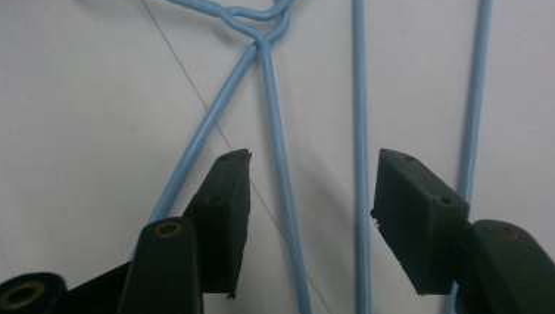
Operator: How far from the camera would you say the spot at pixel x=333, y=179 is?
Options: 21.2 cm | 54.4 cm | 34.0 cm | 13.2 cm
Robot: 13.2 cm
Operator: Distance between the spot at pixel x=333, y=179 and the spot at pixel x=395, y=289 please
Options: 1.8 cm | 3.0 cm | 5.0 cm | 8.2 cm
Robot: 5.0 cm
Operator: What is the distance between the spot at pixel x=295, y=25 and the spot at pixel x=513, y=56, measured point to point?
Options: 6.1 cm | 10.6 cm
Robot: 10.6 cm
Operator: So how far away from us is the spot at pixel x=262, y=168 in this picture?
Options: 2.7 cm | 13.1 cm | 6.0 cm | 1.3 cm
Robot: 13.1 cm
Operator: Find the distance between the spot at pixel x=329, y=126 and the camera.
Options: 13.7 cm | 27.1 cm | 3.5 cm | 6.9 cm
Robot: 13.7 cm
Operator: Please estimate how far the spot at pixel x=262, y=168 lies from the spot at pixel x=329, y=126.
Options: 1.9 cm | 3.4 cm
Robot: 3.4 cm
